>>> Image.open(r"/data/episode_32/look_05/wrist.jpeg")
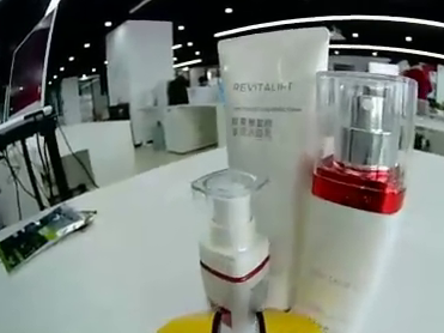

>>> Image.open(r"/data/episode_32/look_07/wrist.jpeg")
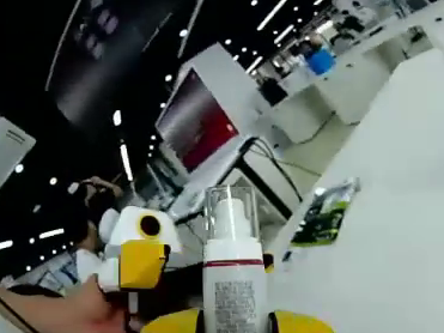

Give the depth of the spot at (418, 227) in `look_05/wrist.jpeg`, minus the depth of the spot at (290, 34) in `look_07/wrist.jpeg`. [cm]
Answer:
-467.0 cm
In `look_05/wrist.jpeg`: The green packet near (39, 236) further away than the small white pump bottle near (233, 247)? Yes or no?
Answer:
yes
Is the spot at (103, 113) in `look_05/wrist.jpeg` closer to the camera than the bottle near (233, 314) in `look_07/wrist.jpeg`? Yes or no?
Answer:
no
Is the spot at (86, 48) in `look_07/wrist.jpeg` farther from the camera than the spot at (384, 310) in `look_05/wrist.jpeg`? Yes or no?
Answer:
yes
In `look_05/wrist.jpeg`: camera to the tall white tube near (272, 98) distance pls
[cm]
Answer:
about 10.8 cm
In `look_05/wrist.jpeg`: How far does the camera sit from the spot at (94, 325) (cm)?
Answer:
about 15.5 cm
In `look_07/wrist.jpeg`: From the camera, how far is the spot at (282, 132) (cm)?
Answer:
about 417.8 cm
